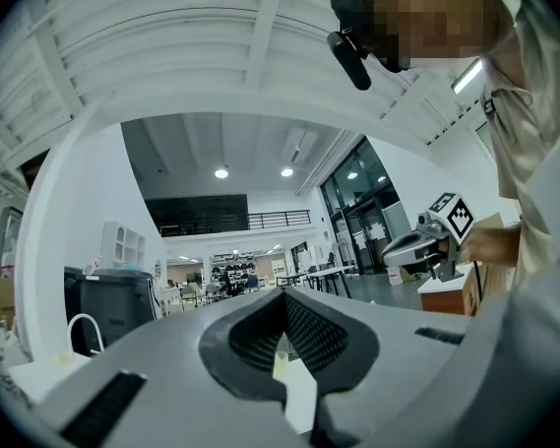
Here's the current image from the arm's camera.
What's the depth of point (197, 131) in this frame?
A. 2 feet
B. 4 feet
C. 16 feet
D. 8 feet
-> C
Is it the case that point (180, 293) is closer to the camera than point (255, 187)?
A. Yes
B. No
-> A
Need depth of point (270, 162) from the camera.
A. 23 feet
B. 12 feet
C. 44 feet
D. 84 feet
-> A
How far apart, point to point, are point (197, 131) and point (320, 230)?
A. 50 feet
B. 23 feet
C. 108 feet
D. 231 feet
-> B
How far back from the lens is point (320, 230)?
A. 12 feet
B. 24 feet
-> B
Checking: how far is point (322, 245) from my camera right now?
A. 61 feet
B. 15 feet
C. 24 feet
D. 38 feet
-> C
